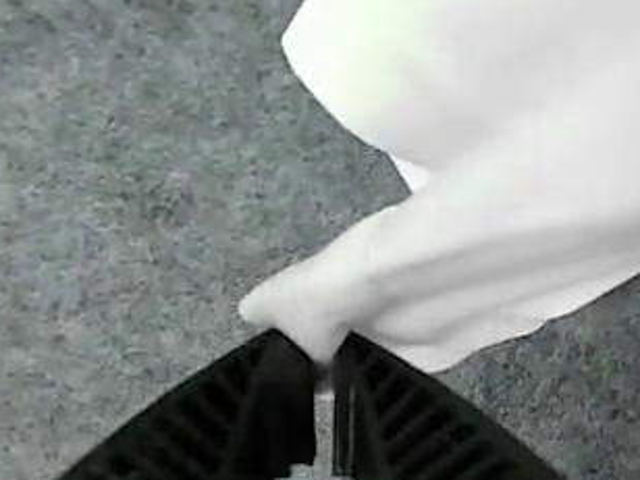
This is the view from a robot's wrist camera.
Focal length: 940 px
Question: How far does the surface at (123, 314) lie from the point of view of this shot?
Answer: Around 17.4 cm

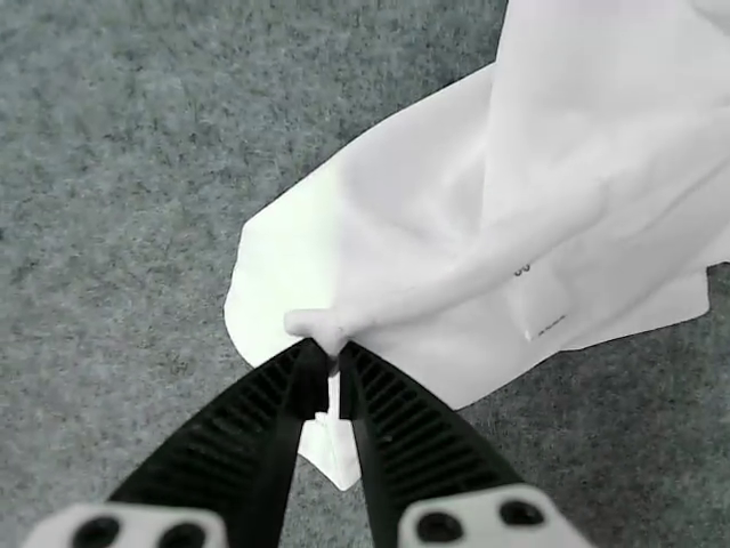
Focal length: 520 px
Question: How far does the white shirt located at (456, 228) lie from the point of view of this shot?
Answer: Around 14.8 cm

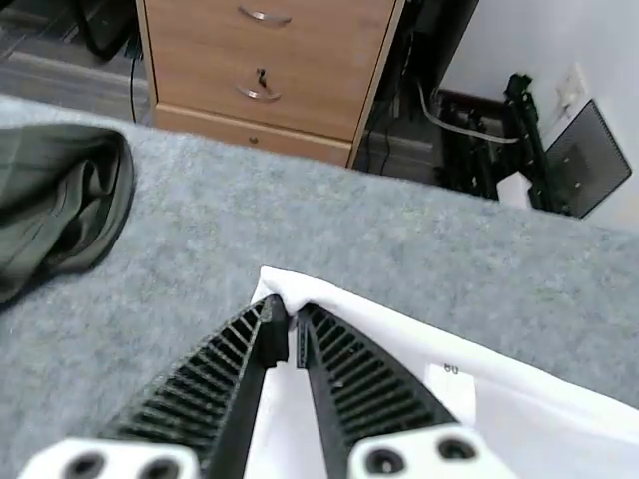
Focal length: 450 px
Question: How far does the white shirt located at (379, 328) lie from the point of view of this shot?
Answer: Around 14.9 cm

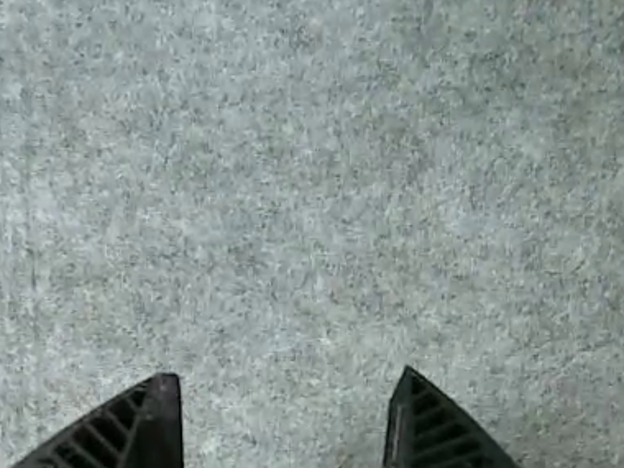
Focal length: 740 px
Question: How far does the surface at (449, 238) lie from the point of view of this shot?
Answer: Around 24.2 cm

